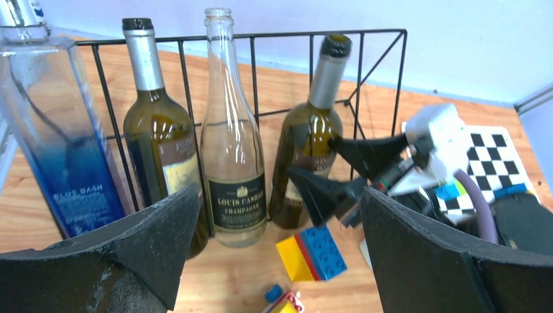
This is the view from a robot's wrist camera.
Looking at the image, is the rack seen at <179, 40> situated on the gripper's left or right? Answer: left
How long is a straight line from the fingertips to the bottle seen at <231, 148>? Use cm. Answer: 20.4
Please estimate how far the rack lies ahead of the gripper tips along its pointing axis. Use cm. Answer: 22.0
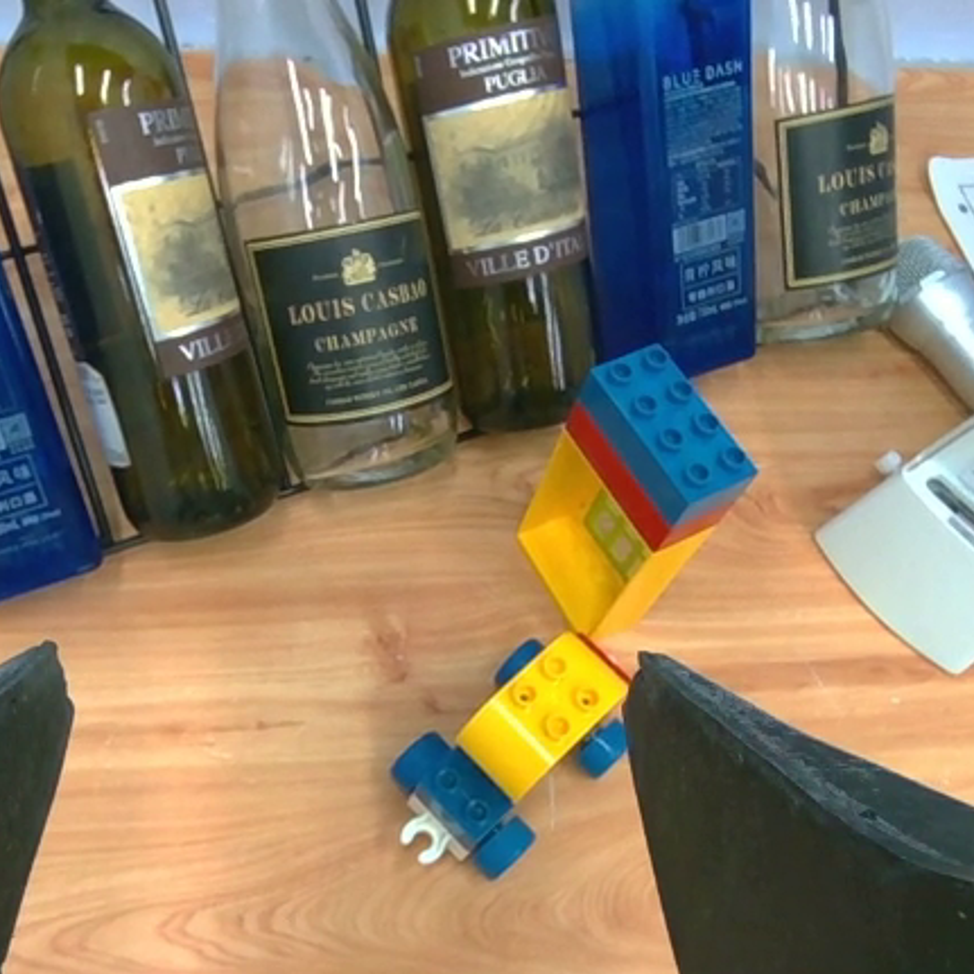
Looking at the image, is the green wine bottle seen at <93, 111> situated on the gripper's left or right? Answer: left
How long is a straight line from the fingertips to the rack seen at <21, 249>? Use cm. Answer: 32.3
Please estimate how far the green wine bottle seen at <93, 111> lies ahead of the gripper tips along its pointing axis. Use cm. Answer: 27.4
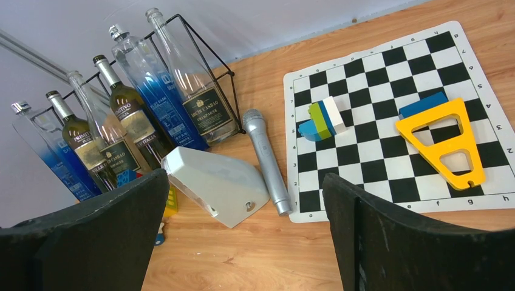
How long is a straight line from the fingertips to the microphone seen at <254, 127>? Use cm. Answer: 39.0
